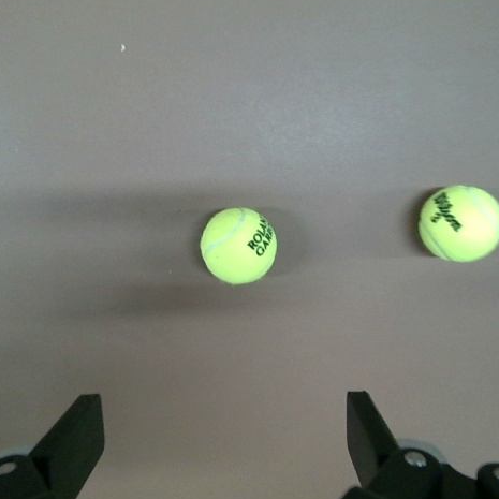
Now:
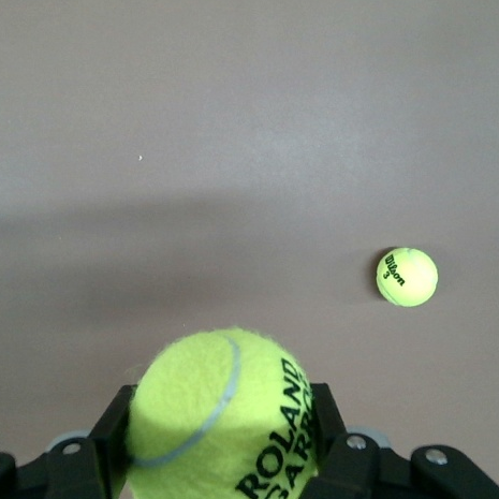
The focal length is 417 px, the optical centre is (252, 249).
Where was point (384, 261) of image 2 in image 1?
[433, 201]
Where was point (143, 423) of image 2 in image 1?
moved
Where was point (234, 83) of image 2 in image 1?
out of view
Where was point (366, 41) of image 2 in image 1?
out of view
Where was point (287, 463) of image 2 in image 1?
moved
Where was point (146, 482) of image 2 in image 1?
moved
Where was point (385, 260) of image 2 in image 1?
[434, 199]
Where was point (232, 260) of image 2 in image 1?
[235, 192]
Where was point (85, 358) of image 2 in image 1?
[46, 308]
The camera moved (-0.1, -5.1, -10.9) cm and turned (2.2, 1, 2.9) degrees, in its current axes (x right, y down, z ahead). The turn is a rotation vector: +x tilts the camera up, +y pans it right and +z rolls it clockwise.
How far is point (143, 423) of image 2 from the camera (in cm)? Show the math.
In image 1: it moved, so can't triangulate
Estimated depth ~ 12.5 cm
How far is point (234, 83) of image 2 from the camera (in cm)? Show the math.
In image 1: out of view, so can't triangulate
Estimated depth ~ 47.0 cm
